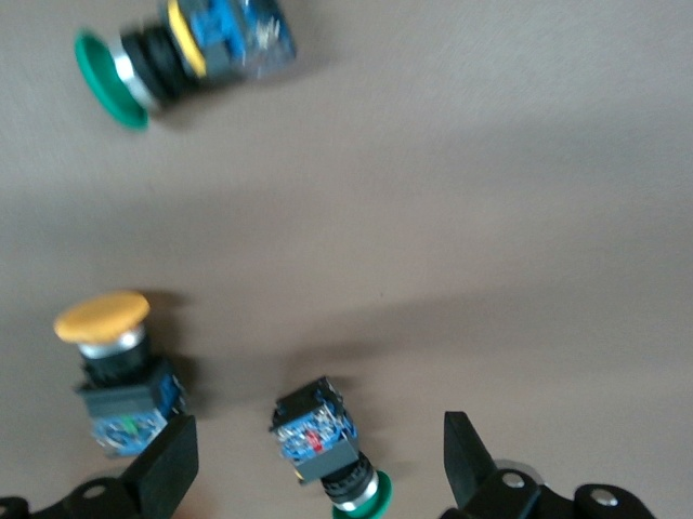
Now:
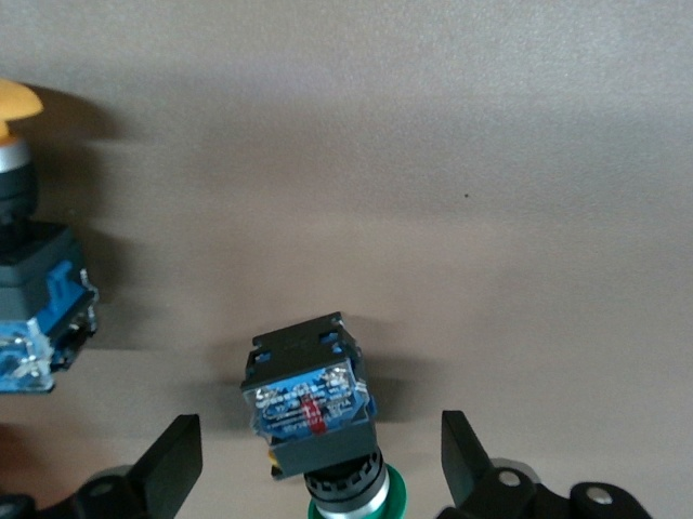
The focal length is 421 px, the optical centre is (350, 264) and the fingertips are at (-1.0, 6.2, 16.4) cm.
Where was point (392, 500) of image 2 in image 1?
[383, 491]
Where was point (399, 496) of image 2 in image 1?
[386, 488]
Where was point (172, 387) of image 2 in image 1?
[234, 439]
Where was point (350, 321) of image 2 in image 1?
[332, 380]
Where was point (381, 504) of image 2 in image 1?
[374, 494]
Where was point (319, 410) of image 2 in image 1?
[316, 438]
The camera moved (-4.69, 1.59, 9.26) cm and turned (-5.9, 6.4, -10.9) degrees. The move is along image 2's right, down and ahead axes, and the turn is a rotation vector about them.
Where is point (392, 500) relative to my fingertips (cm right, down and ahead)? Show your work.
Match in image 1: (383, 491)
Lens distortion: small
Without the rotation = (383, 491) rotated by (5.9, -6.4, 10.9) degrees = (298, 436)
Disparity in x = 298 − 392 = -94 px
Pixels from centre = 298 − 350 = -52 px
Depth = (focal length × move right − pixels from centre × move ahead) / disparity = (421 × (-4.69) − (-52) × 9.26) / (-94) = (-1974.49 − (-481.52)) / (-94) = -1492.97 / (-94) = 15.9 cm
Right of the camera = (x − centre x) × depth / focal length = (392 − 350) × 15.9 / 421 = 1.6 cm
Down from the camera = (y − centre y) × depth / focal length = (500 − 264) × 15.9 / 421 = 8.9 cm
From the fingertips = (right, down, depth) − fingertips = (1.6, 8.9, 15.9) − (-1.0, 6.2, 16.4) = (2.6, 2.7, -0.5) cm
Would the fingertips close on that exact spot? no
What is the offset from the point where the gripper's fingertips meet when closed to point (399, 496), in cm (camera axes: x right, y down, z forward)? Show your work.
Match in image 1: (386, 488)
Lens distortion: small
Without the rotation = (386, 488) rotated by (5.9, -6.4, 10.9) degrees = (301, 434)
Disparity in x = 301 − 399 = -98 px
Pixels from centre = 301 − 350 = -49 px
Depth = (focal length × move right − pixels from centre × move ahead) / disparity = (421 × (-4.69) − (-49) × 9.26) / (-98) = (-1974.49 − (-453.74)) / (-98) = -1520.75 / (-98) = 15.5 cm
Right of the camera ≈ 1.8 cm
Down from the camera ≈ 8.7 cm
From the fingertips = (right, down, depth) − fingertips = (1.8, 8.7, 15.5) − (-1.0, 6.2, 16.4) = (2.8, 2.5, -0.9) cm
Would the fingertips close on that exact spot? no
